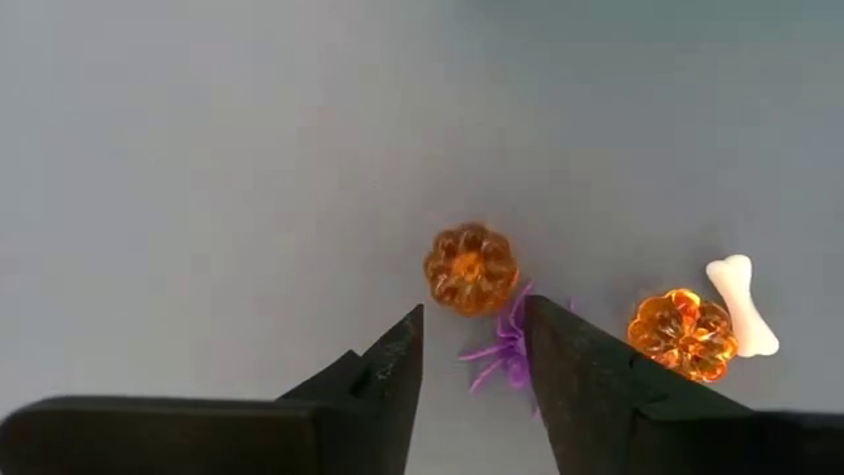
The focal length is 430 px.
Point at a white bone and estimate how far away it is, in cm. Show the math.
Location: (731, 271)
Endpoints: (725, 258), (759, 354)
Span in pixels = √((759 - 725)² + (354 - 258)²) = 102 px
True span ≈ 2.5 cm
Distance = focal length × true span / span in pixels = 430 × 2.5 / 102 = 10.5 cm
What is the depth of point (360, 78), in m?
0.118
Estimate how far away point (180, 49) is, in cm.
12.3
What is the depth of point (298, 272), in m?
0.122
